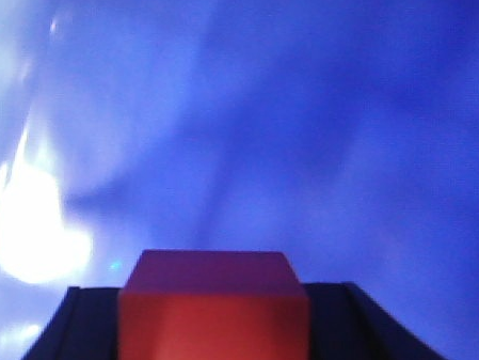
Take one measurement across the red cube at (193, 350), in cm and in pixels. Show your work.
Real size ~ 3.3 cm
Opposite edges: (118, 350), (308, 350)
Size in the image = 308 - 118 = 190 px
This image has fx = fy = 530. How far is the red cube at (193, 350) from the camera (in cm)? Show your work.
Depth = focal length * real size / size in the image = 530 * 3.3 / 190 = 9.2 cm
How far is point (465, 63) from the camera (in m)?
0.175
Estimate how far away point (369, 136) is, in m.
0.177
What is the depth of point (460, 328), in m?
0.184
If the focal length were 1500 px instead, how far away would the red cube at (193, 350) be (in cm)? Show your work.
Depth = focal length * real size / size in the image = 1500 * 3.3 / 190 = 26.1 cm
